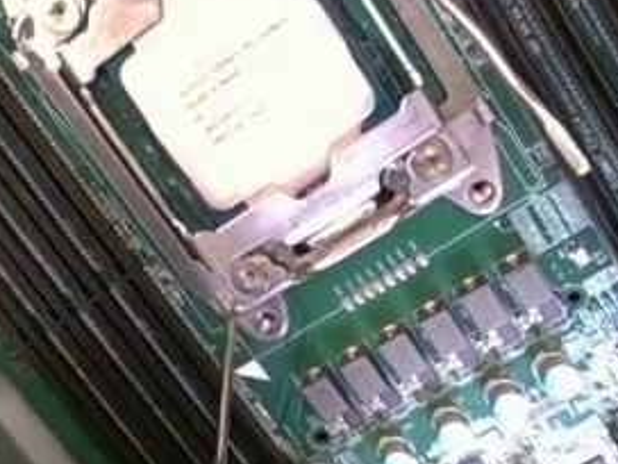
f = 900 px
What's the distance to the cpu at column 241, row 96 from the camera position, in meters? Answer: 0.187 m.
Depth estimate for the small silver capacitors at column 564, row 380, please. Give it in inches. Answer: 8.0 in.
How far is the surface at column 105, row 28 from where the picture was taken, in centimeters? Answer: 18.4 cm.
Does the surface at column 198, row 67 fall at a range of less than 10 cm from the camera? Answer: No.
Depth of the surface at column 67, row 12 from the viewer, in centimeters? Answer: 18.6 cm.
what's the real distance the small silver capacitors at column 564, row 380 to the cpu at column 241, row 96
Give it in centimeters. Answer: 9.4 cm.
